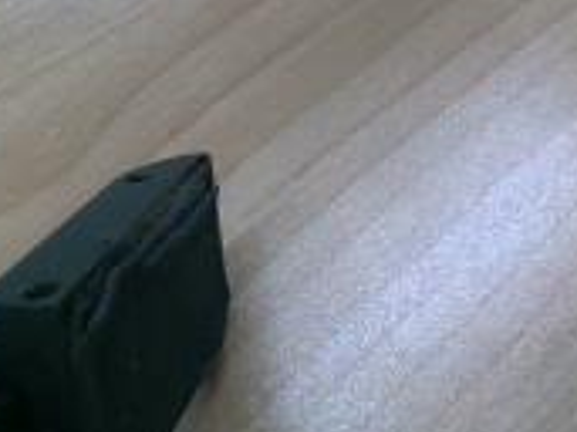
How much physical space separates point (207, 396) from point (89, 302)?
0.038 meters

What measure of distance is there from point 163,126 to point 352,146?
3.0cm

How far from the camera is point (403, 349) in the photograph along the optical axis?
0.101m

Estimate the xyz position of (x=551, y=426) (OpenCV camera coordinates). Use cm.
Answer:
(3.5, 2.8, 9.3)

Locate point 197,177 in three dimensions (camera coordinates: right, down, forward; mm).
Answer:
(-10, -5, 90)

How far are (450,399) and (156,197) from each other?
4.6cm

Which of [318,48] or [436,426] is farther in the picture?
[318,48]

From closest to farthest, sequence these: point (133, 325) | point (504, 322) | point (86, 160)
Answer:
1. point (133, 325)
2. point (504, 322)
3. point (86, 160)

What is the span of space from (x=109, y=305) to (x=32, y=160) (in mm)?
60

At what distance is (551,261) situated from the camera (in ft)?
0.335

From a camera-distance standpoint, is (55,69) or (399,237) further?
(55,69)

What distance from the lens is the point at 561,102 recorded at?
11.2cm

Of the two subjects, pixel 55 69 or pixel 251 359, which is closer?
pixel 251 359

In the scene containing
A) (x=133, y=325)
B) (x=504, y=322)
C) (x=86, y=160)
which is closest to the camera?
(x=133, y=325)

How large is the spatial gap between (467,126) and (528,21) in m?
0.024

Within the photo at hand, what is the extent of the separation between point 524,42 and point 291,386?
0.221ft

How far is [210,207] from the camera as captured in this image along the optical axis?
0.093 m

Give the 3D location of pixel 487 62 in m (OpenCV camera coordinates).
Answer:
(0.033, -0.026, 0.118)

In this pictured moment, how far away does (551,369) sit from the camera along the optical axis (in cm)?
9.6

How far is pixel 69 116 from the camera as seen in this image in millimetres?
127

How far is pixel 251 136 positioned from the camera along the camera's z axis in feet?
0.393

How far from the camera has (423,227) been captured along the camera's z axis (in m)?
0.108

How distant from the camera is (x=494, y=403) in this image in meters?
0.096
